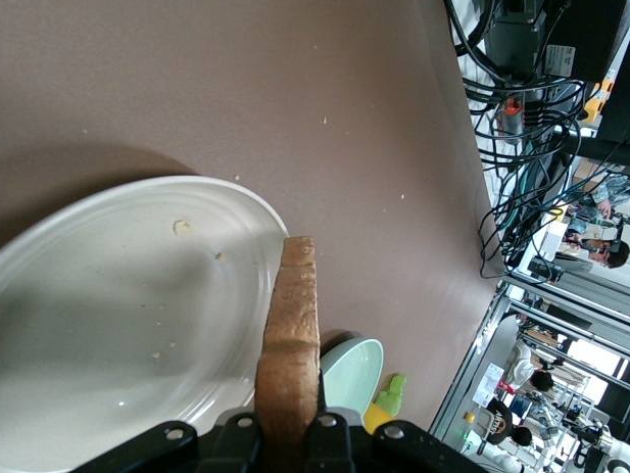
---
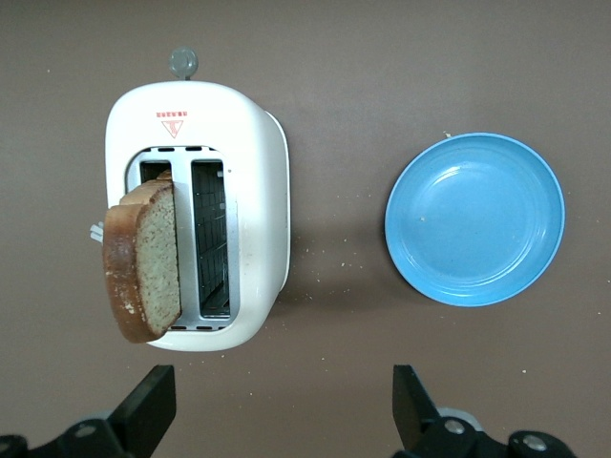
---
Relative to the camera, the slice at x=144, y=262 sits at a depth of 238mm.
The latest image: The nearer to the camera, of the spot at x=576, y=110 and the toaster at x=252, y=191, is the toaster at x=252, y=191.
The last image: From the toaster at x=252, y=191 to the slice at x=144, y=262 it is 96mm.
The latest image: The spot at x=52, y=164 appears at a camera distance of 454mm.
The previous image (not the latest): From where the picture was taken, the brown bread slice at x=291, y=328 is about 133mm away.
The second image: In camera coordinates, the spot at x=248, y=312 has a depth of 304mm.
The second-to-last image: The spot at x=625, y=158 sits 750mm from the camera.
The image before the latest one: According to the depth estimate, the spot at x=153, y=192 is 173mm from the camera.
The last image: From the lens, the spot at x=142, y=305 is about 233mm away.
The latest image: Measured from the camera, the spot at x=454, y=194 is 429mm away.
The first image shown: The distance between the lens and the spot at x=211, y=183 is 188mm.
